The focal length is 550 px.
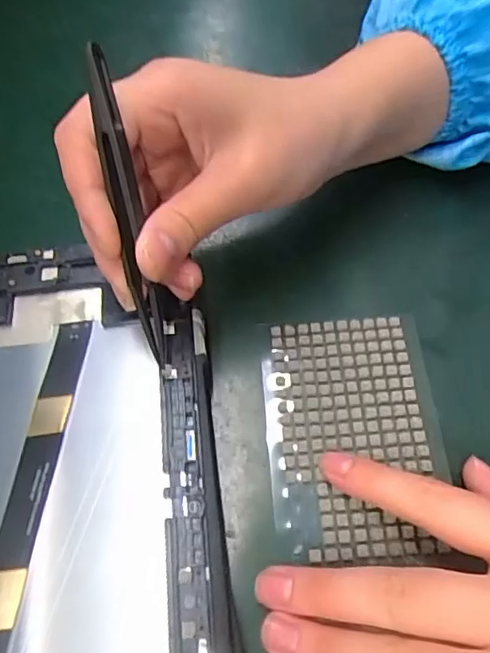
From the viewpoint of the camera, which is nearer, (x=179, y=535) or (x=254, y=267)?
(x=179, y=535)

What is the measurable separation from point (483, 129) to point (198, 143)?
14.5 cm

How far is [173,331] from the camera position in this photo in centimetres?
22.6

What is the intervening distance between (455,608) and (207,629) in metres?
0.08

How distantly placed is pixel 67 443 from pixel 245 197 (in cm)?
11.2

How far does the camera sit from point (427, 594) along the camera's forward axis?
0.17m

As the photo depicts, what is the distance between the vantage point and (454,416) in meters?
0.23

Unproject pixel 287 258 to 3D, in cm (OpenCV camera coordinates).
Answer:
(2.0, -3.3, 26.4)

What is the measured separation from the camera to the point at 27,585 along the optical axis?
182 mm

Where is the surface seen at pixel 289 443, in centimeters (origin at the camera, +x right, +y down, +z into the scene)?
(1.8, 4.7, 22.3)

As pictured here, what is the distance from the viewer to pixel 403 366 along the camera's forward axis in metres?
0.24

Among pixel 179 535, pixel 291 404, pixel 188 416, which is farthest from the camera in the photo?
pixel 291 404

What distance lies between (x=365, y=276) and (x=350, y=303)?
0.057ft

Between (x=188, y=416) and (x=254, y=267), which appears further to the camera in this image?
(x=254, y=267)

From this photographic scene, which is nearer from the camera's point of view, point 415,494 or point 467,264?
point 415,494

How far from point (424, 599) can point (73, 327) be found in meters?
0.16

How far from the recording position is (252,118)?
0.644 ft

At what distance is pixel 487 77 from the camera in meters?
0.24

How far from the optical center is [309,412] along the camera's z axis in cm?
22.9

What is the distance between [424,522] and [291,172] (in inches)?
5.17

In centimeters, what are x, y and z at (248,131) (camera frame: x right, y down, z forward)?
(0.1, -7.0, 19.4)

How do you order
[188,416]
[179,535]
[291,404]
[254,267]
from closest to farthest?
[179,535] → [188,416] → [291,404] → [254,267]

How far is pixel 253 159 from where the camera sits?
0.19 metres
